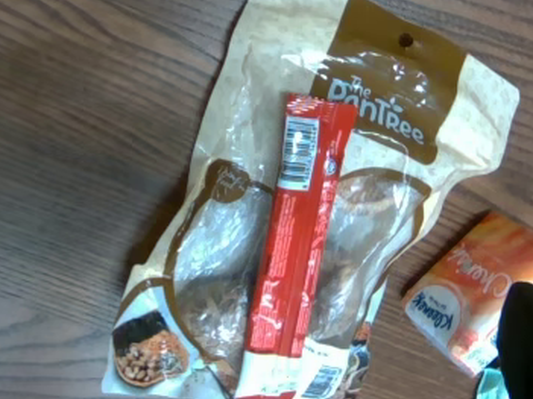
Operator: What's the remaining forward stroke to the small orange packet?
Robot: The small orange packet: 0.127 m.
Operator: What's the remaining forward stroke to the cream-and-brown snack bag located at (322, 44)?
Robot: The cream-and-brown snack bag located at (322, 44): 0.155 m.
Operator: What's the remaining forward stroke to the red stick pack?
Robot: The red stick pack: 0.130 m.
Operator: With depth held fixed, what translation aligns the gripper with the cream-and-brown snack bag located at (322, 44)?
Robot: That's 0.043 m to the right and 0.009 m up.
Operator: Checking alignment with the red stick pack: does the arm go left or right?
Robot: Confirmed: right.
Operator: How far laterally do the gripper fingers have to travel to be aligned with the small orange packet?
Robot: Roughly 0.138 m to the right.
